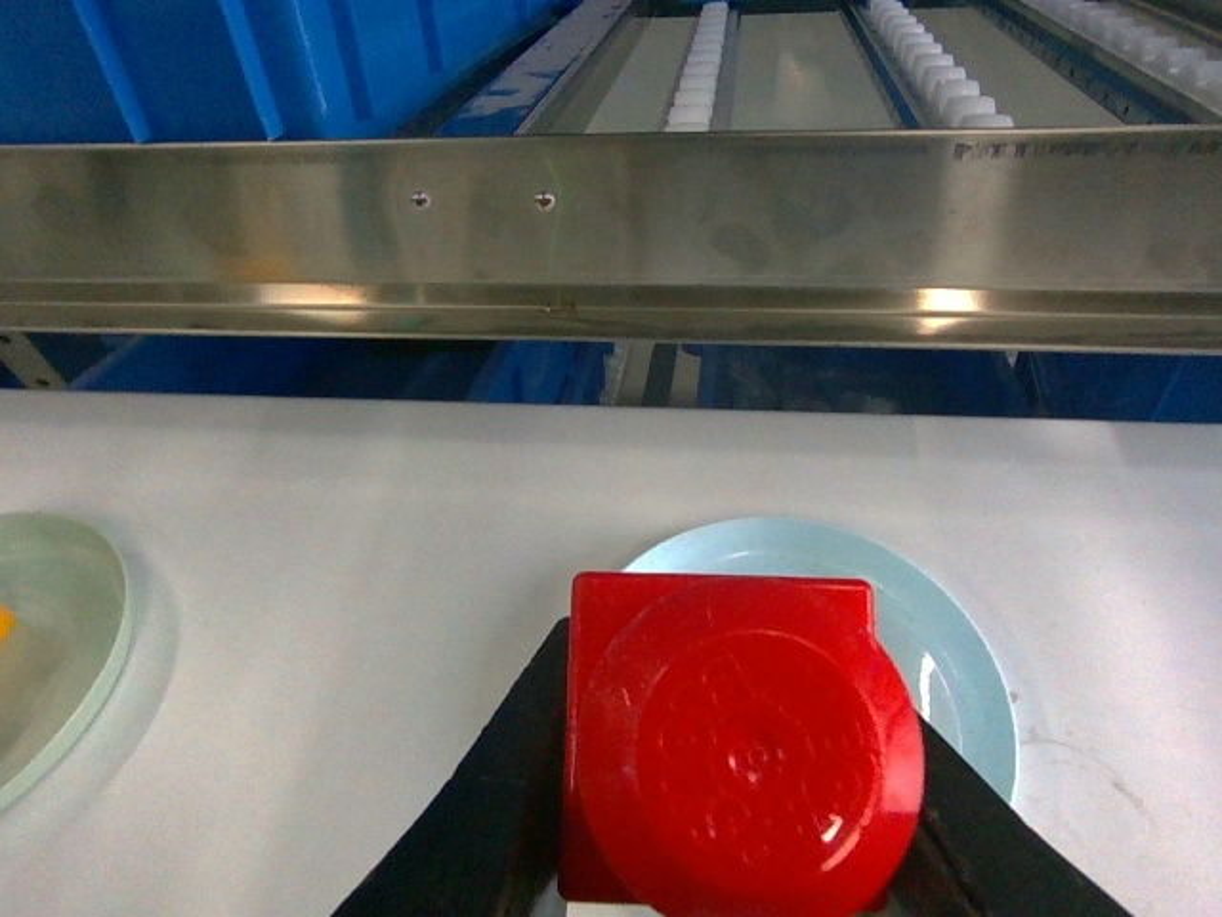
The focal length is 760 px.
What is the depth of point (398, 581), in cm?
38.7
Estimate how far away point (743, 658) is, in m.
0.066
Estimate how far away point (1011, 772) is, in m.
0.289
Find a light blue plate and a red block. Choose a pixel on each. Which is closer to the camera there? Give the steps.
Light blue plate: pixel (948, 667), depth ≈ 32.9 cm
Red block: pixel (745, 755), depth ≈ 6.3 cm
Depths: 6.3 < 32.9
Closer to the camera: red block
